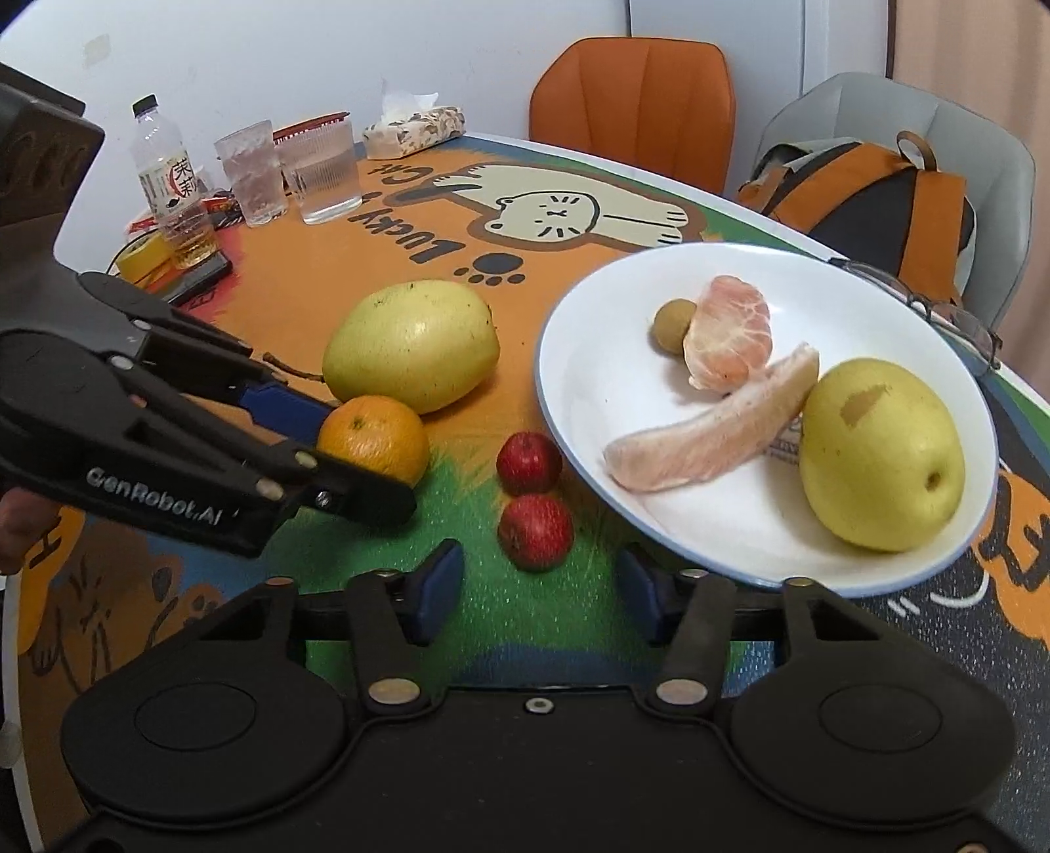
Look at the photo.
<question>Which is nearer to the camera, would you say: the backpack at (861,199) or the tissue pack at (388,140)?
1) the tissue pack
2) the backpack</question>
<answer>2</answer>
<question>Depth to the small red fruit at (533,531), please.
1) 25 cm
2) 10 cm
3) 16 cm</question>
<answer>3</answer>
<question>Taking depth into account, what's the distance between the bottle at (165,176) and the tissue pack at (388,140)?
1) 72 cm
2) 33 cm</question>
<answer>2</answer>
<question>How far back from the lens is the white plate at (749,525)?
1) 16 cm
2) 35 cm</question>
<answer>1</answer>
